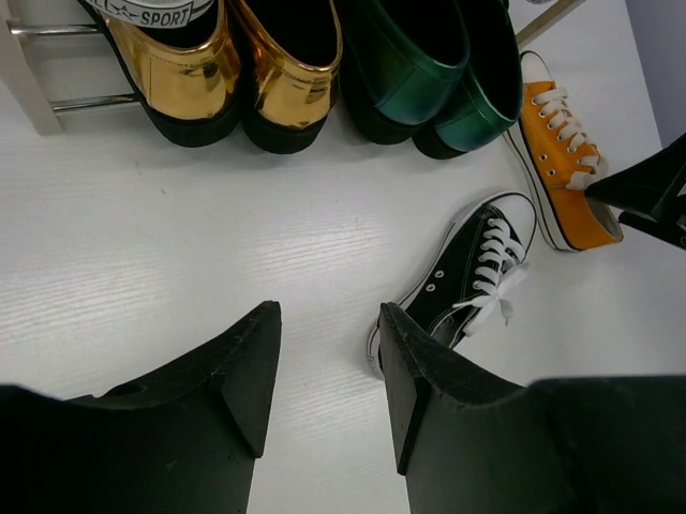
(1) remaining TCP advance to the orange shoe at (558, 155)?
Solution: Moving straight along its axis, the tool tip reaches the level of the orange shoe at (558, 155) after 30.8 centimetres.
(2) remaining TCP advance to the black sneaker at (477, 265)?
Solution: Moving straight along its axis, the tool tip reaches the level of the black sneaker at (477, 265) after 16.2 centimetres.
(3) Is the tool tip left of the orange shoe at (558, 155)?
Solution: Yes.
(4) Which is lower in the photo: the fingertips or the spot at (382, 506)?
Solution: In the photo, the spot at (382, 506) appears lower than the fingertips.
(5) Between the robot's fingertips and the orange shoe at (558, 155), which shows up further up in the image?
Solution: In the image, the orange shoe at (558, 155) appears further up.
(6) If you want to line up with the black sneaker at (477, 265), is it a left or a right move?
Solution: To bring the tool in line with the black sneaker at (477, 265), nudge it right.
